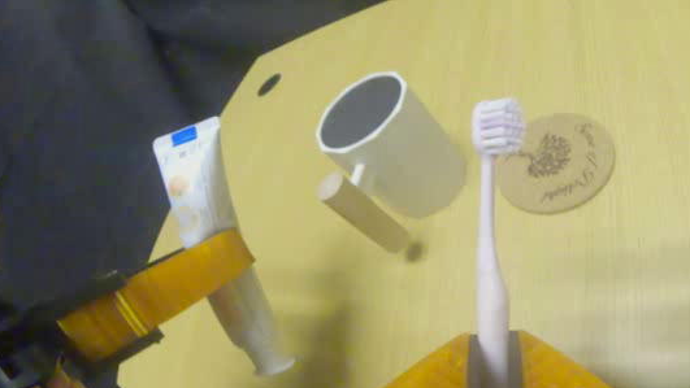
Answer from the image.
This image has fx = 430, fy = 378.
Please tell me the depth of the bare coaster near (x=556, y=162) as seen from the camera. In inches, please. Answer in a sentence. The z-distance from the camera to the bare coaster near (x=556, y=162) is 11 in.
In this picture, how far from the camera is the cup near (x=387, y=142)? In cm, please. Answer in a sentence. The camera sees the cup near (x=387, y=142) at a depth of 27 cm.
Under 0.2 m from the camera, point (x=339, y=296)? No
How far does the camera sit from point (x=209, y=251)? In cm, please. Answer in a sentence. The z-distance from the camera to point (x=209, y=251) is 21 cm.
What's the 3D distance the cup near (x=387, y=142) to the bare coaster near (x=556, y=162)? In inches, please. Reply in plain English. Straight-line distance, the cup near (x=387, y=142) to the bare coaster near (x=556, y=162): 5 in.
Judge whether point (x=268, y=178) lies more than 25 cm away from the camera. Yes
